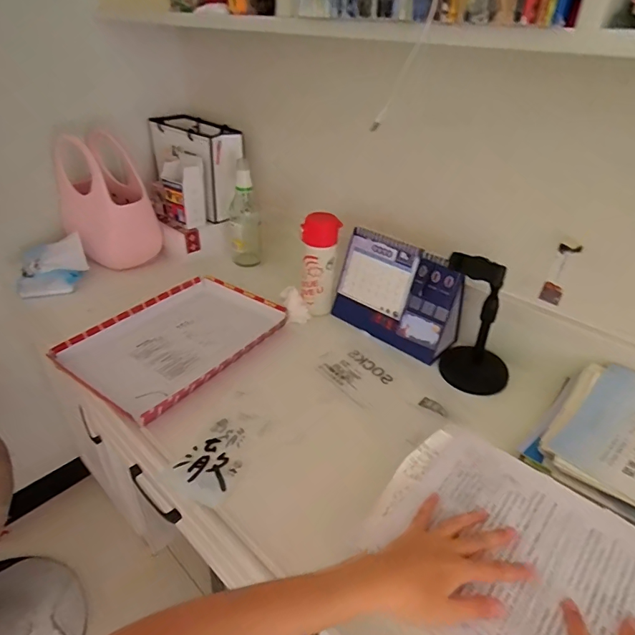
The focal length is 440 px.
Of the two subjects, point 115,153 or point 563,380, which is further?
point 115,153

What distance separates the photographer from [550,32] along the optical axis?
1.286 feet

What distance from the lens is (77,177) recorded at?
0.977 m

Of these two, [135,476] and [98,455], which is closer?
[135,476]

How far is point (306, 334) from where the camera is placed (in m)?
0.821

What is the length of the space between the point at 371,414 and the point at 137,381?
0.375 metres

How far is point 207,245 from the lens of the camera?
1002 mm

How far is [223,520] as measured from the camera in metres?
0.537

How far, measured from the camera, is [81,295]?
916mm

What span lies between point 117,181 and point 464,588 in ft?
3.092

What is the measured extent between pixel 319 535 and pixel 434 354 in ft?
1.168

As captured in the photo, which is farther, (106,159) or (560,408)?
(106,159)

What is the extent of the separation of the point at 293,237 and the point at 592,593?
822 millimetres

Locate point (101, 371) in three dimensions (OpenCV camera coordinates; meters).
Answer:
(-0.361, 0.089, 0.735)

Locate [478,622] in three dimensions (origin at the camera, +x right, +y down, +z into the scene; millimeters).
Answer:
(139, 262, 381)

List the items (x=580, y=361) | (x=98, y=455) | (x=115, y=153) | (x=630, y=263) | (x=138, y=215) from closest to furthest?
(x=630, y=263), (x=580, y=361), (x=115, y=153), (x=138, y=215), (x=98, y=455)

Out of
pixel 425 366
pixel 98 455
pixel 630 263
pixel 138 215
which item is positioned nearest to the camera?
pixel 630 263

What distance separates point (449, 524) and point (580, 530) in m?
0.136

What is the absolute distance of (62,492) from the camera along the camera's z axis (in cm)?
128.1

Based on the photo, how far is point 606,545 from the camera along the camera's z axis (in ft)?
1.455

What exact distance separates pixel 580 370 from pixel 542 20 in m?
0.488

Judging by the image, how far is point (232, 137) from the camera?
3.108 feet

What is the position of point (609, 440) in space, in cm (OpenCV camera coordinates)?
(37.0, 15.6, 55.9)
